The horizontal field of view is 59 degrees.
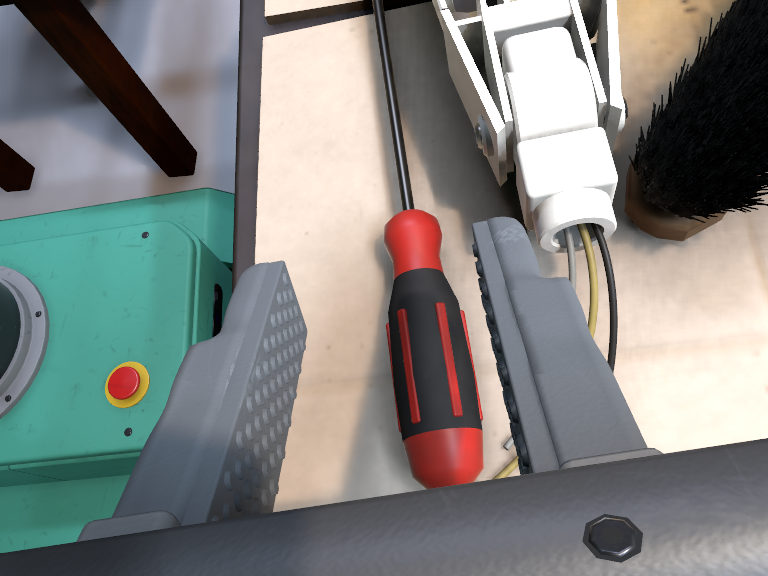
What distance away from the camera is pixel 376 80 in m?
0.260

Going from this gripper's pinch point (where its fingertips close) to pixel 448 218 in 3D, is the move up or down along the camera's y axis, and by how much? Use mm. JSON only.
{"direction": "up", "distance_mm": 22}

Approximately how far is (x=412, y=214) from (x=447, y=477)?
8.1 centimetres

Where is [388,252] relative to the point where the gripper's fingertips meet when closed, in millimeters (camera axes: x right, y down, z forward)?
(1, -9, 64)

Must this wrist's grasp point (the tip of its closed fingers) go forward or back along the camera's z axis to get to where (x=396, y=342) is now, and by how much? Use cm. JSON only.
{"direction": "forward", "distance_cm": 4.6}

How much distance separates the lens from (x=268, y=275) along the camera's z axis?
14.4cm

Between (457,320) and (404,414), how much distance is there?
0.032 m

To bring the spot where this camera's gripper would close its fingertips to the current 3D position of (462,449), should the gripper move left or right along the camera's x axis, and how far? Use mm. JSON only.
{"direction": "right", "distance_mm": 21}

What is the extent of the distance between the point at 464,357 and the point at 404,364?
0.057ft

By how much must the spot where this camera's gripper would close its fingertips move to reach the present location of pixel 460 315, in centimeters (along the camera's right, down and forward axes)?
(2.3, 1.0, 5.1)

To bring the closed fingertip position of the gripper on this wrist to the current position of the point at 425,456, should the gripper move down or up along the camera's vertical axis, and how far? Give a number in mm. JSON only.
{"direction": "down", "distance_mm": 47}

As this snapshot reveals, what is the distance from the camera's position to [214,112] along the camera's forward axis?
1108 mm

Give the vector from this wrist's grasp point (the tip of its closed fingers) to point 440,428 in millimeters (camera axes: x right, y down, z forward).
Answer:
(15, 40, 30)

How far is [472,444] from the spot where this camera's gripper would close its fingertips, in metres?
0.059

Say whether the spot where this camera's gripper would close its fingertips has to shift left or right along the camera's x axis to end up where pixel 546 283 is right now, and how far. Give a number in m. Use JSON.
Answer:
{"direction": "right", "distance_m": 0.027}

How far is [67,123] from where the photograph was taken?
1.159 m

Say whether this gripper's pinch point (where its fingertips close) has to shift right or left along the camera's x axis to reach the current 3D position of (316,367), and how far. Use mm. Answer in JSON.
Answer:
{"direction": "left", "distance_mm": 22}

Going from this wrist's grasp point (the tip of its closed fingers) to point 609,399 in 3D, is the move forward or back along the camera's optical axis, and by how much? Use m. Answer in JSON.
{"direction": "back", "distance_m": 0.064}

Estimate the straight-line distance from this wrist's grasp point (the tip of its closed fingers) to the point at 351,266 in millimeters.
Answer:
80

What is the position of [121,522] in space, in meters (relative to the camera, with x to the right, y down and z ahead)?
(-0.033, 0.029, 0.084)
